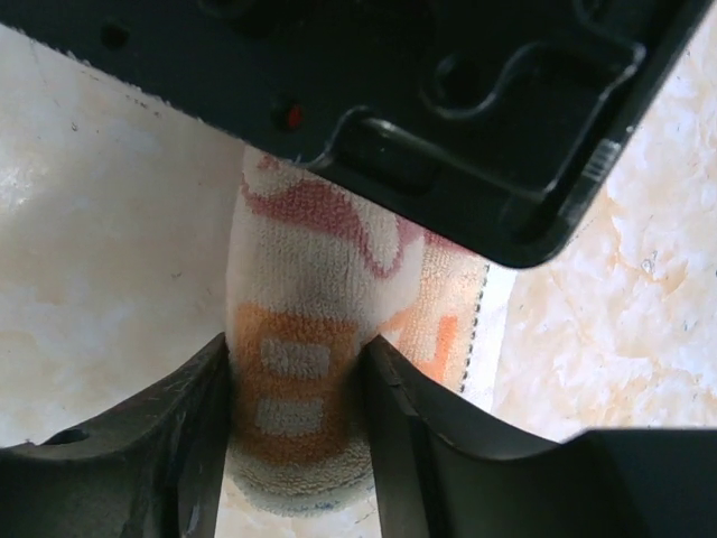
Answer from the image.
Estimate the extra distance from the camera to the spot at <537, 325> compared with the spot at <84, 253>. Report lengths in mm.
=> 95 millimetres.
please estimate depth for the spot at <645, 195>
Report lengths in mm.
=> 237 millimetres.
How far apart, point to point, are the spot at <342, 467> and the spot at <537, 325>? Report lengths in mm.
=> 130 millimetres.
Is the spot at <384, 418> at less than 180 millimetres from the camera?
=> Yes.
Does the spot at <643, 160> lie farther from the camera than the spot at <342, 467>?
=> Yes.
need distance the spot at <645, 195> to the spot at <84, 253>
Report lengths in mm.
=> 237 millimetres.
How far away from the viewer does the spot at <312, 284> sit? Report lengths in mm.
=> 114 millimetres.
